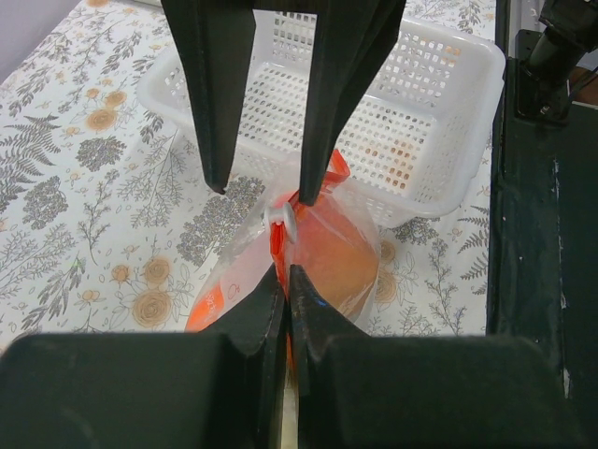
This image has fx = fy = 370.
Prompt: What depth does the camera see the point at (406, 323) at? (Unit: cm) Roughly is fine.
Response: About 37 cm.

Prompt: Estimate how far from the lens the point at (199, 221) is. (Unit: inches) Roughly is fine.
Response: About 17 in.

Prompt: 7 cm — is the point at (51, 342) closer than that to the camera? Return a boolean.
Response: True

